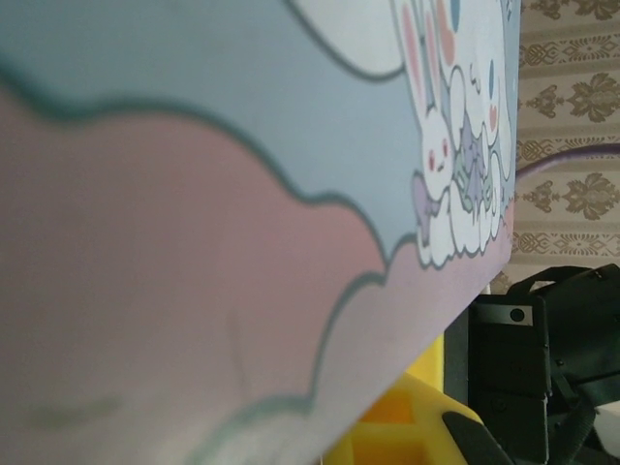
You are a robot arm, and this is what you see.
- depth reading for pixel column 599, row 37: 53.1 centimetres
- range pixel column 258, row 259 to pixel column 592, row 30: 70.0 centimetres
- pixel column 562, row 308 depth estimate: 21.0 centimetres
